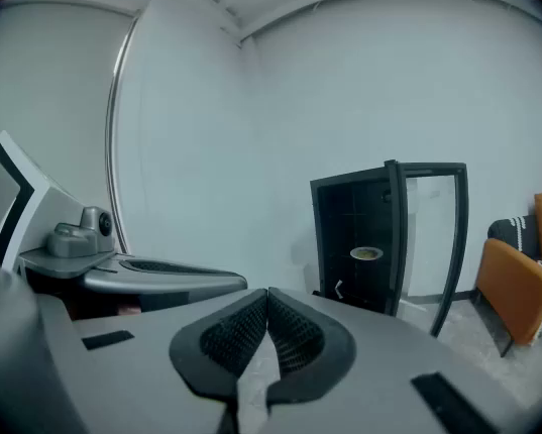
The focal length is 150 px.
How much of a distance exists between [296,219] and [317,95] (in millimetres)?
1014

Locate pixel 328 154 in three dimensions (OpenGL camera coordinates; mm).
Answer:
(417, 445, -1016)

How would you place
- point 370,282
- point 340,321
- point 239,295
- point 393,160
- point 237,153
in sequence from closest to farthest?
point 340,321 < point 239,295 < point 393,160 < point 370,282 < point 237,153

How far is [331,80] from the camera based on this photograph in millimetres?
866

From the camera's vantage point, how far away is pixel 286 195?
1.282m

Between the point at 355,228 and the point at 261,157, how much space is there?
93.3 cm

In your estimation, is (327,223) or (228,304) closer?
(228,304)

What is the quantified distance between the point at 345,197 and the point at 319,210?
9.30 inches

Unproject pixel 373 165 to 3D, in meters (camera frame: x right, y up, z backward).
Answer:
(0.672, 0.333, -0.858)

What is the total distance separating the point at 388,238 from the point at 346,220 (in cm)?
25.4

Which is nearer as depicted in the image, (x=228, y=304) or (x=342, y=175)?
(x=228, y=304)

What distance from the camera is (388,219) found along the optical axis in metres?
0.710

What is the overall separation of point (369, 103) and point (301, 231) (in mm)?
1092

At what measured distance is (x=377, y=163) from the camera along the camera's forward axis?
2.761ft

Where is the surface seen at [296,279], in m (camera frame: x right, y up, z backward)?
(0.237, -0.583, -1.372)

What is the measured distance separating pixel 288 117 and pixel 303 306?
4.470 ft

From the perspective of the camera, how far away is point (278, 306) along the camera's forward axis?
0.091 meters

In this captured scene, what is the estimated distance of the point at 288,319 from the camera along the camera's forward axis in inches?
3.23

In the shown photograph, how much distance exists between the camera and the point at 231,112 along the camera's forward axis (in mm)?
1099

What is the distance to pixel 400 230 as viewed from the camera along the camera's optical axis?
382mm

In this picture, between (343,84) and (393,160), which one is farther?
(343,84)

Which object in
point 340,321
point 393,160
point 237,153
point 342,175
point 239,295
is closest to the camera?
point 340,321

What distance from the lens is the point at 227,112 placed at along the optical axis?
1077 millimetres
